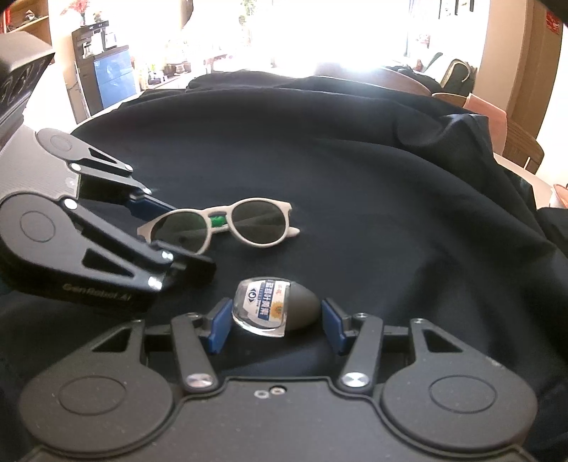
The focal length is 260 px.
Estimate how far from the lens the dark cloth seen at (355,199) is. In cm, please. 24.2 cm.
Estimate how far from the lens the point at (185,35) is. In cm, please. 242.1 cm.
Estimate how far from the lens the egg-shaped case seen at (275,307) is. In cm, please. 13.7 cm.
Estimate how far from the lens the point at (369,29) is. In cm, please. 307.9 cm.
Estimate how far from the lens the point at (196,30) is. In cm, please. 250.1 cm.
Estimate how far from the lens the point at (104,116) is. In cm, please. 37.1 cm.
